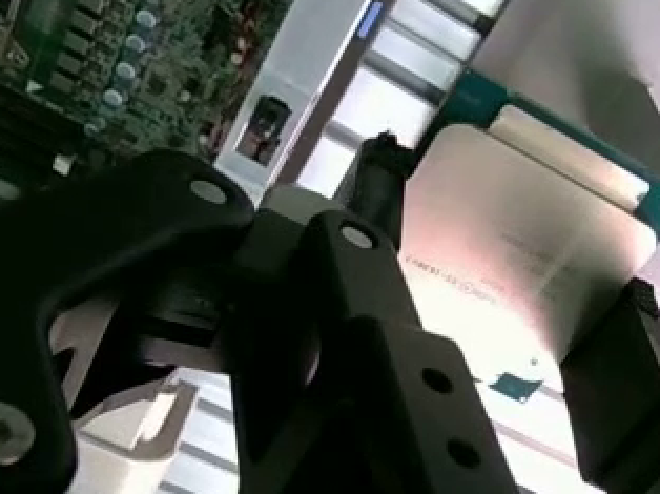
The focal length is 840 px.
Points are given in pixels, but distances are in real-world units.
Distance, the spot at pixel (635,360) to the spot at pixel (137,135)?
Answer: That's roughly 12.2 in.
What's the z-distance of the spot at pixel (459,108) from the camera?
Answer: Approximately 6.2 in.
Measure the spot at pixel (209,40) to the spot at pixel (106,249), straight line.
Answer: I get 11.2 in.
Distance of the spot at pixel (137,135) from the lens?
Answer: About 15.9 in from the camera.
